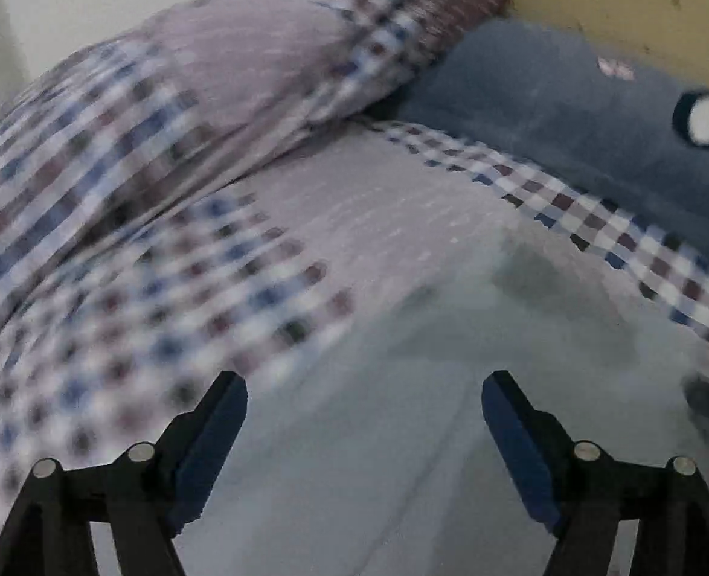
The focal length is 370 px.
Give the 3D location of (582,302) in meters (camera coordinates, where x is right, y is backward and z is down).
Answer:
(0.232, -0.329, 0.016)

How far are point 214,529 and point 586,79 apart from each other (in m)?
0.709

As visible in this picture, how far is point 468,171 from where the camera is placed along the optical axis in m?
0.514

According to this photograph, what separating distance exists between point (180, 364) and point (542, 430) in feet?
0.997

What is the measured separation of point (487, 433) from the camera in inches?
9.78

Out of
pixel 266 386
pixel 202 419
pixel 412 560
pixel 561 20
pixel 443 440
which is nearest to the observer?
pixel 202 419

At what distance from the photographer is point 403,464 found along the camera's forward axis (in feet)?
0.784

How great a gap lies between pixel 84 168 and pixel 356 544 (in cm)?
44.7

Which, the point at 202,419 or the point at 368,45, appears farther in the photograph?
the point at 368,45

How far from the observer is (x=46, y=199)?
31.0 cm

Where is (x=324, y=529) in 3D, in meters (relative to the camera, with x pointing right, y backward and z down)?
(-0.020, -0.209, 0.160)

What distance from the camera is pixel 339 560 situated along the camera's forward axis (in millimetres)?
193

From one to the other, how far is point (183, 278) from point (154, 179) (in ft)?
0.392

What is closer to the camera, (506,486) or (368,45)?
(506,486)

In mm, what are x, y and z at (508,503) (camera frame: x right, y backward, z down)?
(105, -210, 149)

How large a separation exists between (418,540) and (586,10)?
89.3 centimetres

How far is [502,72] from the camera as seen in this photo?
0.519m

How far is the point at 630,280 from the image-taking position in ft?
1.130

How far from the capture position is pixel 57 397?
273mm

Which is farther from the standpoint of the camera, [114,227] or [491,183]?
[491,183]

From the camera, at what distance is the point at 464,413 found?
0.856ft

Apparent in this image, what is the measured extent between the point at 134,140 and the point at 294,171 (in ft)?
0.804

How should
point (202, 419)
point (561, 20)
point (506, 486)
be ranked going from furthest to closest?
point (561, 20) → point (506, 486) → point (202, 419)
